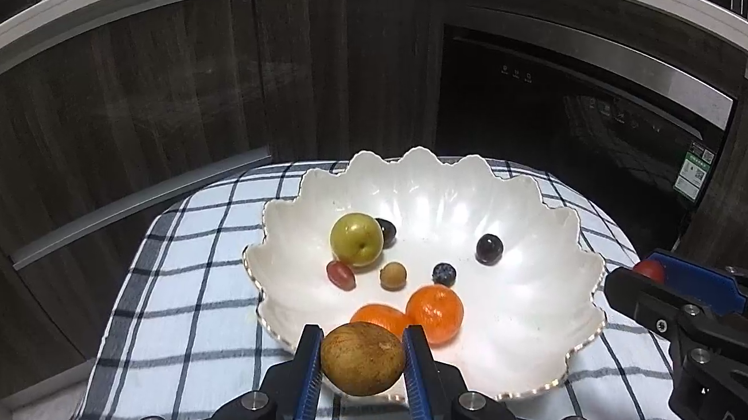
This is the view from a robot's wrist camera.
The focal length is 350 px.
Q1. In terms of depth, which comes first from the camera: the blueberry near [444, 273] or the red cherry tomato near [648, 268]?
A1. The red cherry tomato is in front.

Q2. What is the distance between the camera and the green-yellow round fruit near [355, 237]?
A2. It's 303 mm away.

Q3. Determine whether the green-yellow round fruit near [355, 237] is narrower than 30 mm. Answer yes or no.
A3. No

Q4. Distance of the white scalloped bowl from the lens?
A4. Depth: 277 mm.

